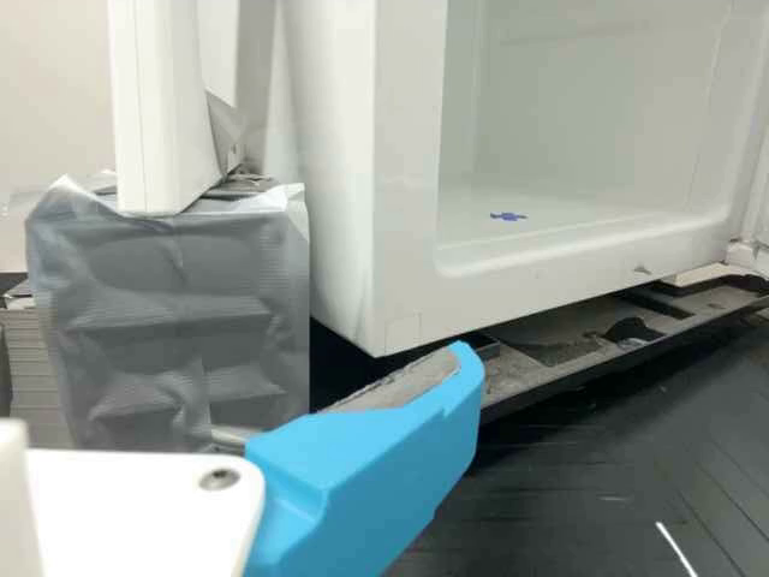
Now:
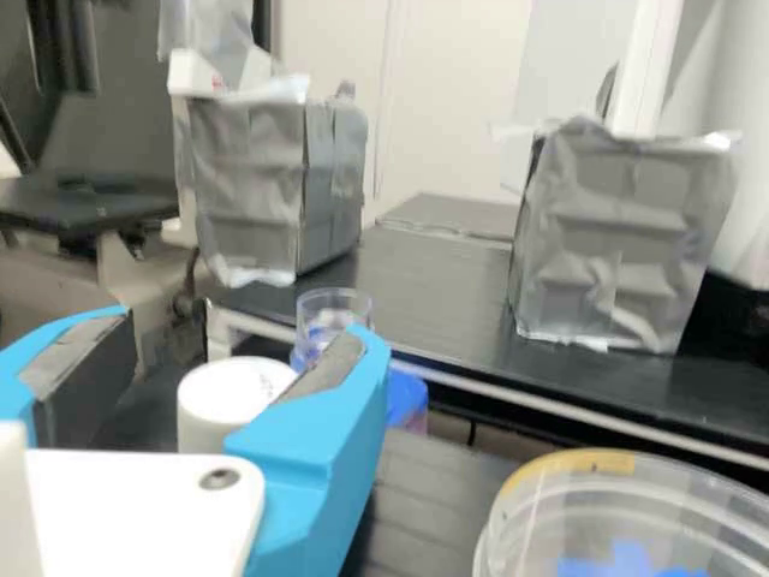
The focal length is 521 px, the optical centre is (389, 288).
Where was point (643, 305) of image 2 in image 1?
[250, 414]
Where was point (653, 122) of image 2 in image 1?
[169, 189]
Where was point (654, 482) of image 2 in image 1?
out of view
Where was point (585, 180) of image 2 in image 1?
[109, 277]
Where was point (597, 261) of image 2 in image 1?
[172, 376]
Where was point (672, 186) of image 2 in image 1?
[232, 266]
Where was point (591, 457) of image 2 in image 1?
out of view
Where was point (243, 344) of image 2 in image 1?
out of view
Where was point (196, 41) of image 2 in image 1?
out of view
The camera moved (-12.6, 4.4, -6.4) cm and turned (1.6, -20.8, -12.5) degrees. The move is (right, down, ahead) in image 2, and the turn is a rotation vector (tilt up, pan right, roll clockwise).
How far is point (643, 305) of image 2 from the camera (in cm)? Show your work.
Same point in image 1: (250, 414)
Lens distortion: small
Without the rotation = (250, 414) rotated by (-1.6, 20.8, 12.5) degrees = (416, 413)
Shift in x = 416 - 643 = -227 px
Pixels from centre = 416 - 389 = 27 px
Depth = (focal length * move right - pixels from centre * move ahead) / shift = (521 * (-12.6) - 27 * (-6.4)) / (-227) = (-6564.6 - (-172.8)) / (-227) = -6391.8 / (-227) = 28.2 cm
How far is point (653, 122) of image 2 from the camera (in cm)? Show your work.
Same point in image 1: (169, 189)
Lens distortion: small
Without the rotation = (169, 189) rotated by (-1.6, 20.8, 12.5) degrees = (392, 189)
Shift in x = 392 - 653 = -261 px
Pixels from centre = 392 - 389 = 3 px
Depth = (focal length * move right - pixels from centre * move ahead) / shift = (521 * (-12.6) - 3 * (-6.4)) / (-261) = (-6564.6 - (-19.2)) / (-261) = -6545.4 / (-261) = 25.1 cm
